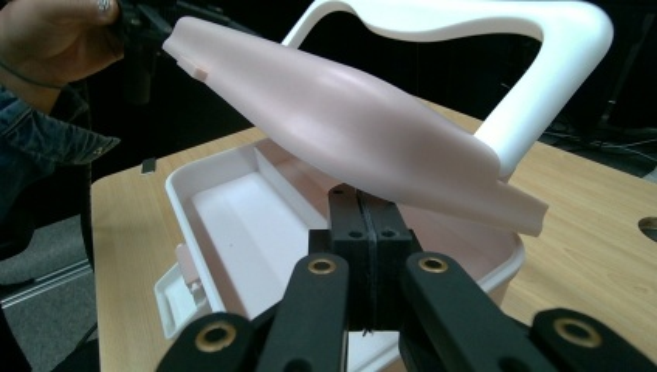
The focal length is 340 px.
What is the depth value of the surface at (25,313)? Approx. 110.3 cm
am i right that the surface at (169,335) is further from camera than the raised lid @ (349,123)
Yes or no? Yes
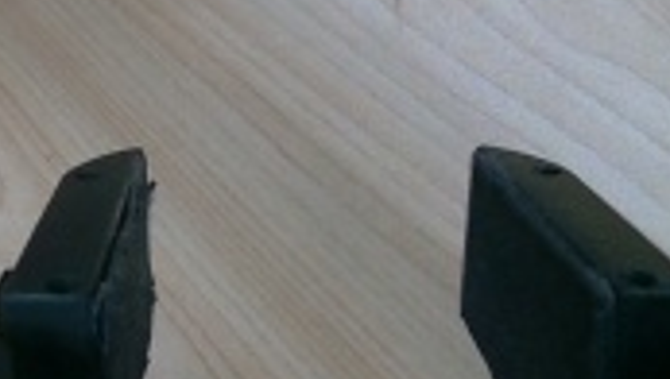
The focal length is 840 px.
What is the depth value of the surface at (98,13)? Approx. 20.5 cm
